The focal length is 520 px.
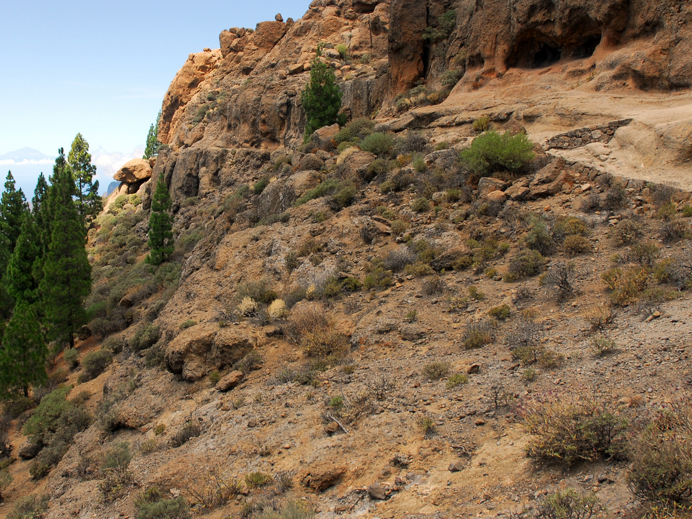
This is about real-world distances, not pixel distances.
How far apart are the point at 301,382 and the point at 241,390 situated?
61.4 inches

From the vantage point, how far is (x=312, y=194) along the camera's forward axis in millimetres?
19373

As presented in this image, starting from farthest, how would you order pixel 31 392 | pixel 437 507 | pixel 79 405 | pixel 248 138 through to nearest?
pixel 248 138
pixel 31 392
pixel 79 405
pixel 437 507

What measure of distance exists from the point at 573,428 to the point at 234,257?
1360 centimetres

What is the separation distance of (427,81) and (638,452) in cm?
2584

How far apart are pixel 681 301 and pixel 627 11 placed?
15.5 m

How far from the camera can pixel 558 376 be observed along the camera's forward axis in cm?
785

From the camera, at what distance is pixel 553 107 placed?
1866 cm

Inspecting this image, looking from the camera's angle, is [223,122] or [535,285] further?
[223,122]

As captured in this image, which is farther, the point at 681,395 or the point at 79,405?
the point at 79,405

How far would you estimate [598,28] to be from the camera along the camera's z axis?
20.7 m

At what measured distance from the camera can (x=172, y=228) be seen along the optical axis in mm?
38832

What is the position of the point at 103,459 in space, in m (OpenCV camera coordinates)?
(-5.10, 4.19, 10.69)

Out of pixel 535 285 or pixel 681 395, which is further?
pixel 535 285

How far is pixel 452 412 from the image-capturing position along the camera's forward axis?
26.0 ft

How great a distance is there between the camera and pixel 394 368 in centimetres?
984

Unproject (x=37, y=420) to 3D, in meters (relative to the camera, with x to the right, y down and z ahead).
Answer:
(-9.24, 4.83, 14.99)

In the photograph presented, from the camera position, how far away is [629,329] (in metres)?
8.58

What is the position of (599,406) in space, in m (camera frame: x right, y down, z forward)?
(2.89, 1.69, 6.54)

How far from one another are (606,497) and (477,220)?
398 inches

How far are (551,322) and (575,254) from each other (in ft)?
9.77

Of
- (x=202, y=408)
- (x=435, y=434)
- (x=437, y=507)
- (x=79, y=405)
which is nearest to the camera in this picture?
(x=437, y=507)

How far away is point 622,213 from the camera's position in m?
12.9
